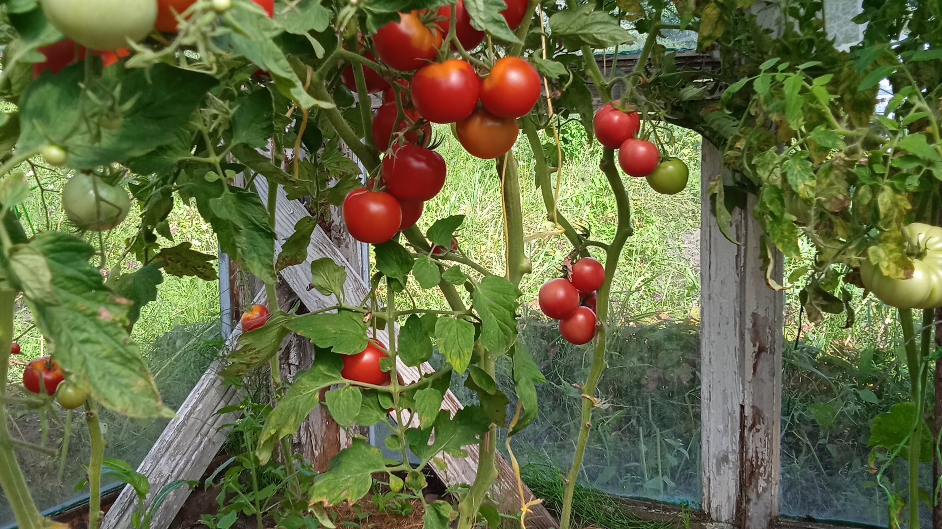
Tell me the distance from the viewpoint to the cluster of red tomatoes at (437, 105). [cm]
109.8
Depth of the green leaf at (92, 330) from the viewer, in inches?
26.2
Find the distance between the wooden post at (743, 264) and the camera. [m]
2.093
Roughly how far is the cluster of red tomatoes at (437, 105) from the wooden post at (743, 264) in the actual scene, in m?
1.132
